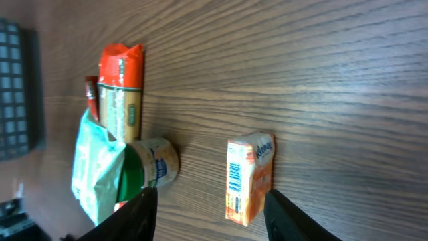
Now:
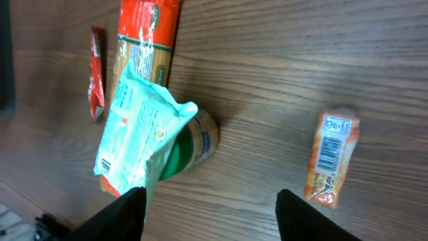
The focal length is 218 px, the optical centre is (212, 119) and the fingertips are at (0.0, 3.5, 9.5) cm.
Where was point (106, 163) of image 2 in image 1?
[77, 190]
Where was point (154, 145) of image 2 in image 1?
[97, 175]
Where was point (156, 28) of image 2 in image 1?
[124, 75]
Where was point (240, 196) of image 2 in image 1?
[201, 216]
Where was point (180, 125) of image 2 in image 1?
[112, 158]
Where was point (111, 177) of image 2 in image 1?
[82, 200]
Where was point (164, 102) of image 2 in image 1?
[104, 140]
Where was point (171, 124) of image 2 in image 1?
[106, 157]
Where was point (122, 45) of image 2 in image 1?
[101, 91]
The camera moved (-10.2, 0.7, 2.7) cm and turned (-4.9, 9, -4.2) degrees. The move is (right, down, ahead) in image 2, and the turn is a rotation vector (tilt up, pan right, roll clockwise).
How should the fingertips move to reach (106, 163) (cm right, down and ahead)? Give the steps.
Match in image 1: (77, 190)
Lens distortion: small
Corrected for the turn = (77, 190) rotated by (4.9, -9, 4.2) degrees = (23, 165)
Shift in x = 23 − 106 = -83 px
Pixels from centre = 23 − 212 = -189 px
Depth = (focal length × move right − pixels from centre × move ahead) / shift = (218 × (-10.2) − (-189) × 2.7) / (-83) = (-2223.6 − (-510.3)) / (-83) = -1713.3 / (-83) = 20.6 cm
Right of the camera = (x − centre x) × depth / focal length = (106 − 212) × 20.6 / 218 = -10.0 cm
Down from the camera = (y − centre y) × depth / focal length = (163 − 119) × 20.6 / 218 = 4.2 cm
From the fingertips = (right, down, depth) − fingertips = (-10.0, 4.2, 20.6) − (0.0, 3.5, 9.5) = (-10.0, 0.7, 11.1) cm
Between the fingers? no
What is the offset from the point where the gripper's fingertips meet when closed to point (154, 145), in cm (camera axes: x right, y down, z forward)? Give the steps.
Match in image 1: (97, 175)
Lens distortion: small
Corrected for the turn = (97, 175) rotated by (4.9, -9, 4.2) degrees = (48, 150)
Shift in x = 48 − 154 = -106 px
Pixels from centre = 48 − 212 = -164 px
Depth = (focal length × move right − pixels from centre × move ahead) / shift = (218 × (-10.2) − (-164) × 2.7) / (-106) = (-2223.6 − (-442.8)) / (-106) = -1780.8 / (-106) = 16.8 cm
Right of the camera = (x − centre x) × depth / focal length = (154 − 212) × 16.8 / 218 = -4.5 cm
Down from the camera = (y − centre y) × depth / focal length = (145 − 119) × 16.8 / 218 = 2.0 cm
From the fingertips = (right, down, depth) − fingertips = (-4.5, 2.0, 16.8) − (0.0, 3.5, 9.5) = (-4.5, -1.5, 7.3) cm
Between the fingers? no
